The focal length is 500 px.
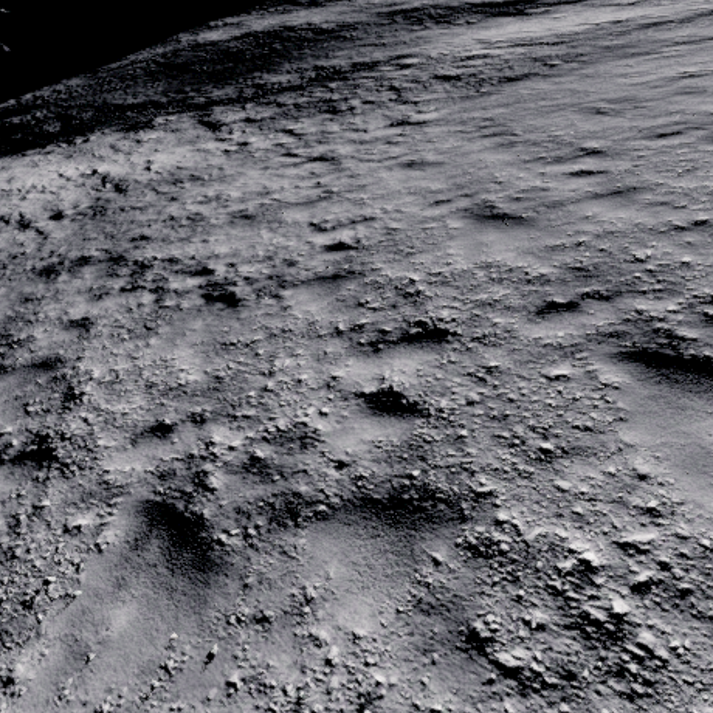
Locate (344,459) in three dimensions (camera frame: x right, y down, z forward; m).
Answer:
(-0.08, 0.82, 3.91)

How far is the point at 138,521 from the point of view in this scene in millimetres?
3978

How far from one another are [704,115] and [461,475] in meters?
9.17

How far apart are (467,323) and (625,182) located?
4057 millimetres

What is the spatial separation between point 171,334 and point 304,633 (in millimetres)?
4815

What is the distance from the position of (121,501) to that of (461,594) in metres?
2.93

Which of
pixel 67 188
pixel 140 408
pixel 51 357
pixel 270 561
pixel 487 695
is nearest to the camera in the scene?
pixel 487 695

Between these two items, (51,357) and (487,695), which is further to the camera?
(51,357)

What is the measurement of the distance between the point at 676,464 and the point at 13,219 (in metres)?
19.4

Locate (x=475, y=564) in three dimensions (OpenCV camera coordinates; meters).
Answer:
(0.71, 1.24, 2.88)

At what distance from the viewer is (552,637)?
2.44 m

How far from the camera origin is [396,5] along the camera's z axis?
40.6 m

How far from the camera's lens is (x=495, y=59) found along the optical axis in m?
19.8

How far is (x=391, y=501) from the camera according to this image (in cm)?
344

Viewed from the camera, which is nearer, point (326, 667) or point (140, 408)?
point (326, 667)

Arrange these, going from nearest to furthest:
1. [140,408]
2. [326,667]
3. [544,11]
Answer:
[326,667] < [140,408] < [544,11]

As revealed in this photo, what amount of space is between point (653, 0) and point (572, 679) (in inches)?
1323

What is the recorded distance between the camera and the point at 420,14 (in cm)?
3553

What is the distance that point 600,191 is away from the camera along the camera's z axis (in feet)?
22.9

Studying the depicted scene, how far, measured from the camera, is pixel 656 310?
439 centimetres

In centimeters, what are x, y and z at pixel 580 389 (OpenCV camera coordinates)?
(179, 27, 383)

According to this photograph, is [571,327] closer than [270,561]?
No

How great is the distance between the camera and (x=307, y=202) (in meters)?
10.4
